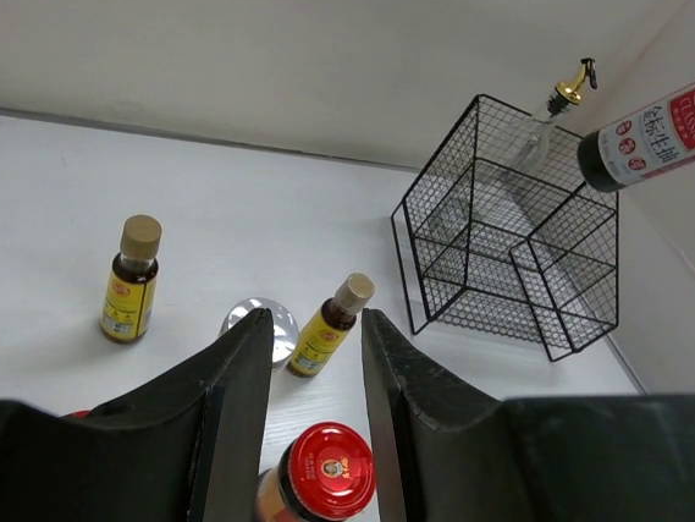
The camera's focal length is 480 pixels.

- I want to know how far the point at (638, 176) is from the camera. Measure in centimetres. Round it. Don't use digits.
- Forty-five centimetres
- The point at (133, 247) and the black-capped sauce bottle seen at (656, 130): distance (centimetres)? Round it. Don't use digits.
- Forty-four centimetres
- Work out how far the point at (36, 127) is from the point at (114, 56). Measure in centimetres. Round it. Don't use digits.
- Thirteen centimetres
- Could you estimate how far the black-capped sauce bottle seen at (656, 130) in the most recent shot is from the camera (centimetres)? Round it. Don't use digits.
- Forty-one centimetres
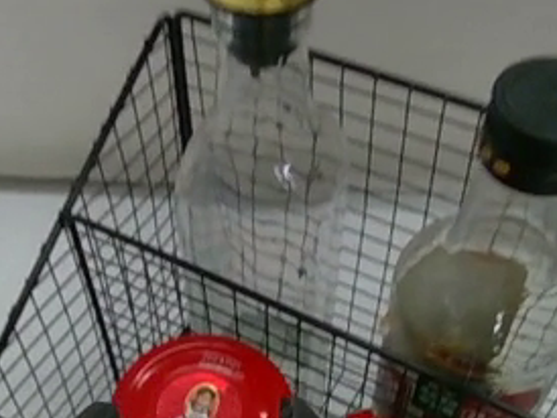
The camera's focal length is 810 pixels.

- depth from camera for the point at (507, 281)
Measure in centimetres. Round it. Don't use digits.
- Twenty-five centimetres
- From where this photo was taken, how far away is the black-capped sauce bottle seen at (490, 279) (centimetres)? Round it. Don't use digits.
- Twenty-five centimetres
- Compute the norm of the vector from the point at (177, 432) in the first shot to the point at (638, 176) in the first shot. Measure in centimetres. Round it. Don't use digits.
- Forty-nine centimetres
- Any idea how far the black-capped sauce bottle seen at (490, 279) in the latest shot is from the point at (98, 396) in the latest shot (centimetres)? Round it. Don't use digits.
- Thirty centimetres
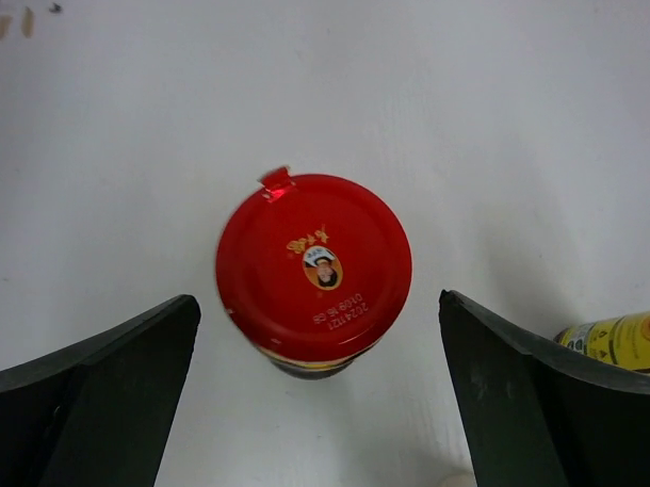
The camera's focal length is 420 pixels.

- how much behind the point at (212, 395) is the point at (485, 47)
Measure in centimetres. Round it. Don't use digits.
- Ten centimetres
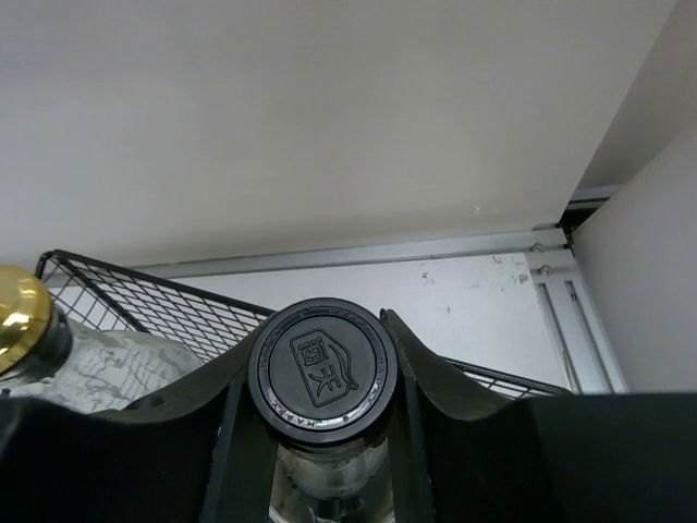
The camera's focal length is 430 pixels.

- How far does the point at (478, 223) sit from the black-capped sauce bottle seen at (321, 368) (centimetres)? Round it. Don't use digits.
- Forty-three centimetres
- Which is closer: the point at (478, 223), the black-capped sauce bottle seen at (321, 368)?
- The black-capped sauce bottle seen at (321, 368)
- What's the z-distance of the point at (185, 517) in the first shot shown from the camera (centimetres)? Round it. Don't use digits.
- Seven centimetres
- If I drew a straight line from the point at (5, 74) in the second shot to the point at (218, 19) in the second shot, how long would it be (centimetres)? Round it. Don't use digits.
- Thirty-eight centimetres
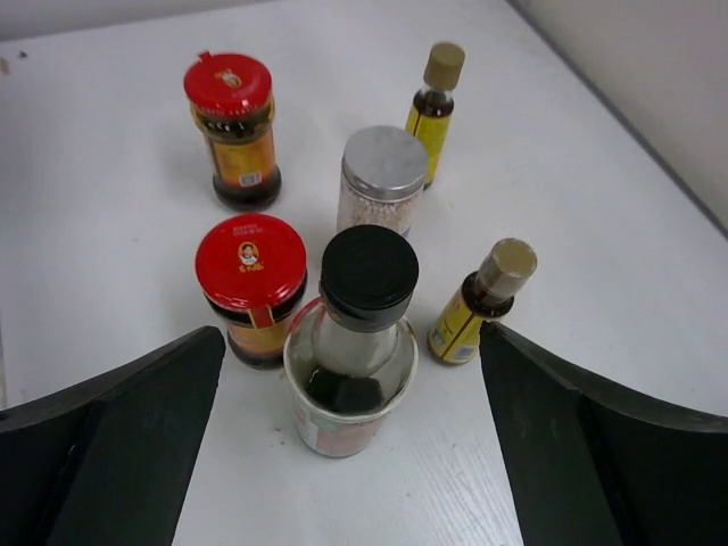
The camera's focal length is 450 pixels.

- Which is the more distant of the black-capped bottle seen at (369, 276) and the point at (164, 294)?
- The point at (164, 294)
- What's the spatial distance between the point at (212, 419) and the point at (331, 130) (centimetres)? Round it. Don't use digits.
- Thirty-three centimetres
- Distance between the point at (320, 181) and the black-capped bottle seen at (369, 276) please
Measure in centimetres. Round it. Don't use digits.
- Thirty-five centimetres
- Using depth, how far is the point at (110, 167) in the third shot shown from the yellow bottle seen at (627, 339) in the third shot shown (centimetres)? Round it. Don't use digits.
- Thirty-three centimetres
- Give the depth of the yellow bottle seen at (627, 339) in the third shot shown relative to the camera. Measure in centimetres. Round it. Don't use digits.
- Twenty centimetres
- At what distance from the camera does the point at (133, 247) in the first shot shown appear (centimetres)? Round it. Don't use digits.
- Thirty-six centimetres
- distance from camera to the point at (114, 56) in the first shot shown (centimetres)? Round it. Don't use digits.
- Fifty-eight centimetres
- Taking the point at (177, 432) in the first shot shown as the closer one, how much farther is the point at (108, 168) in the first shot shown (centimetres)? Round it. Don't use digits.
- Fifty-two centimetres
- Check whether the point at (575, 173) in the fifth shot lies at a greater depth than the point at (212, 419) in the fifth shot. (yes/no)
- Yes
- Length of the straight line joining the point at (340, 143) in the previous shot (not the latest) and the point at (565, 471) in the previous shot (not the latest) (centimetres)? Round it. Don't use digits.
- Thirty-eight centimetres
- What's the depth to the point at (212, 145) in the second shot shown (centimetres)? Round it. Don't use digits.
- Twenty-seven centimetres
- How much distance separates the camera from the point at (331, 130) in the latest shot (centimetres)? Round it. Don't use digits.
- Fifty-one centimetres
